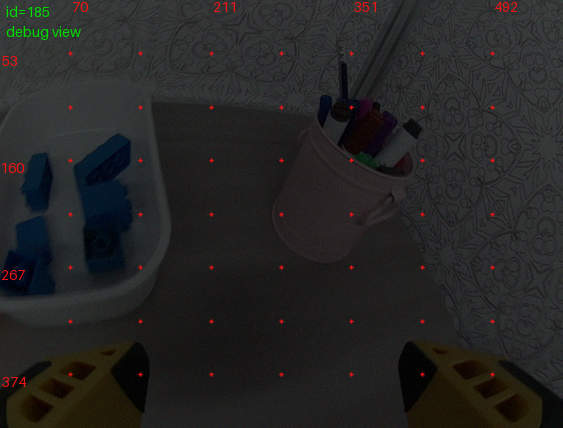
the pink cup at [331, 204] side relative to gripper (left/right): right
